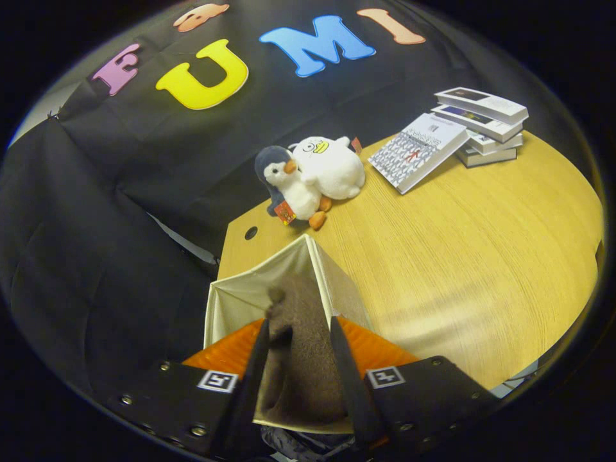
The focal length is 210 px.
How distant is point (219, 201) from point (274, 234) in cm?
37.0

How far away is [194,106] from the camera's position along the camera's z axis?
51.3cm

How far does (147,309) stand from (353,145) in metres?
0.92

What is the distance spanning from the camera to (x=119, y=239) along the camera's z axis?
53.9cm

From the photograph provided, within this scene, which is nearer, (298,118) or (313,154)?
(313,154)

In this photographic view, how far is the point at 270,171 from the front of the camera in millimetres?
414

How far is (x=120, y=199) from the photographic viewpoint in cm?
58.6

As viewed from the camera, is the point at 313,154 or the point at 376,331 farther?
the point at 313,154

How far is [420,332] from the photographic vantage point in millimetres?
246

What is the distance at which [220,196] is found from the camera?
0.78 m

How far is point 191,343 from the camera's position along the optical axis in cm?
64.5

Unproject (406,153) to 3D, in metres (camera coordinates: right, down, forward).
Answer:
(0.231, -0.209, 0.425)

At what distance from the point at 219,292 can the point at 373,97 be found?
814 mm

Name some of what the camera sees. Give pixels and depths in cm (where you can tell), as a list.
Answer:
- wooden table (459,256): 28.2 cm
- white plush toy (332,168): 44.3 cm
- cream fabric storage box (238,300): 29.6 cm
- book (417,151): 39.9 cm
- plush penguin (292,187): 45.3 cm
- brown suede shoe (301,366)

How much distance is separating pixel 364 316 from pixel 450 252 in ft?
0.62

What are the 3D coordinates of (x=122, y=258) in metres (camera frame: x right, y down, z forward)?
(-0.662, 0.106, 0.528)

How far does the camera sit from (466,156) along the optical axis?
1.128 ft

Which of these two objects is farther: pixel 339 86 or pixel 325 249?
pixel 339 86
